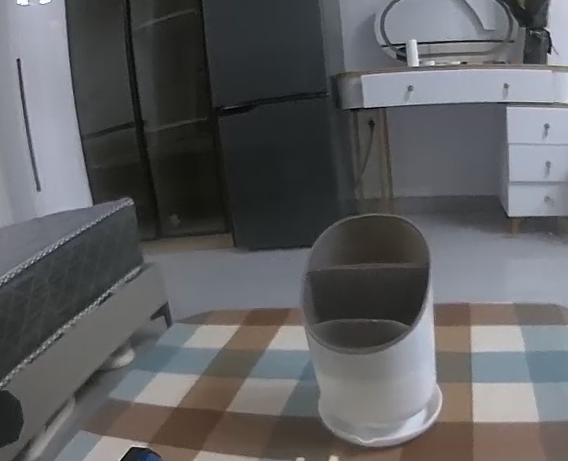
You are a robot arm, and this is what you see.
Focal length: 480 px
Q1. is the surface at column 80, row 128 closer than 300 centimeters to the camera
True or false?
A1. True.

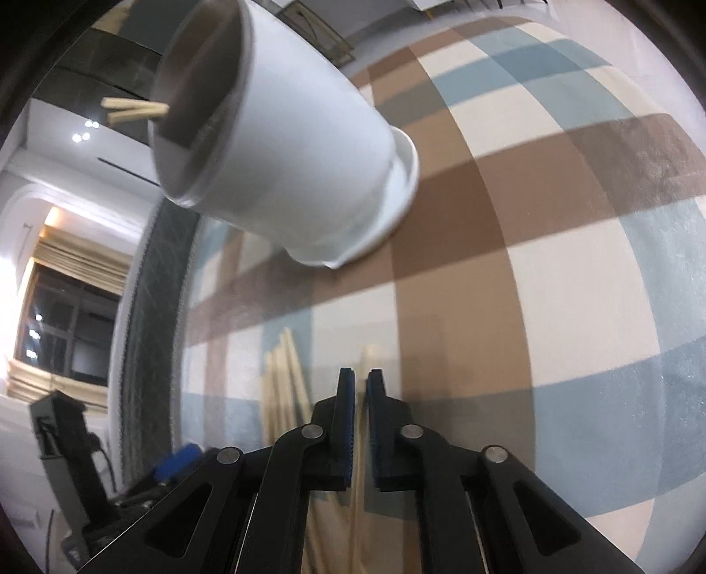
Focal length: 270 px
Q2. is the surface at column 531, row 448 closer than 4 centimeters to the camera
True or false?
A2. False.

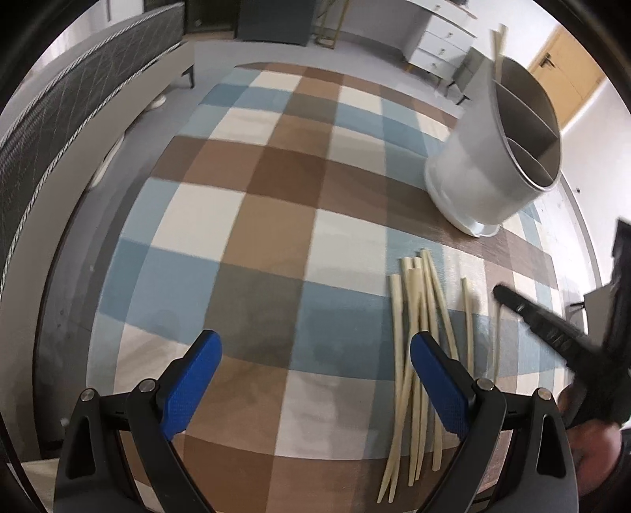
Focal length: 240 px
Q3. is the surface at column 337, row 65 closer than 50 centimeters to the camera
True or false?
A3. False.

